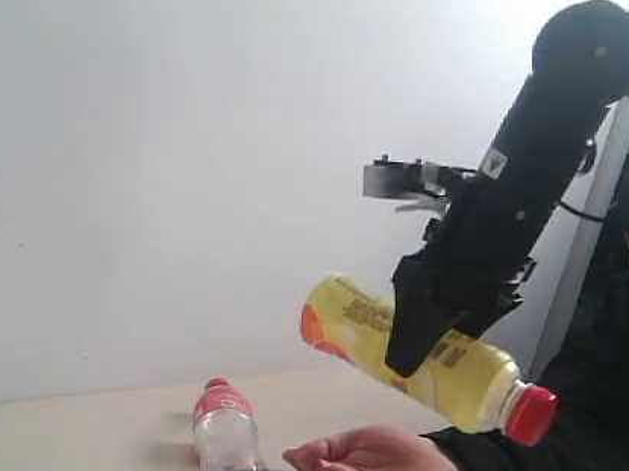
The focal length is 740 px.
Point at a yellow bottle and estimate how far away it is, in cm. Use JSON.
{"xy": [467, 377], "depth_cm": 43.6}
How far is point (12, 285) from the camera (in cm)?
75.8
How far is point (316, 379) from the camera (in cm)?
104.0
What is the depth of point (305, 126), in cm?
91.5
